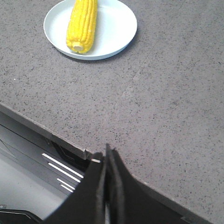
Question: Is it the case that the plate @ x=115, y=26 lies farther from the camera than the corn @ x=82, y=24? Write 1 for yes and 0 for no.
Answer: 1

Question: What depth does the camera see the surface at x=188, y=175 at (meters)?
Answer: 0.326 meters.

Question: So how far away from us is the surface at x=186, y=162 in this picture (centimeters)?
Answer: 33.6 centimeters.

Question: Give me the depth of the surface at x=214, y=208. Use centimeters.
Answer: 30.6 centimeters.

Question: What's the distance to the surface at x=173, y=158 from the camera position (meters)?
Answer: 0.338 meters.

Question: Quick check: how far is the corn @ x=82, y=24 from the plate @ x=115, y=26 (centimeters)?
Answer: 9.4 centimeters.

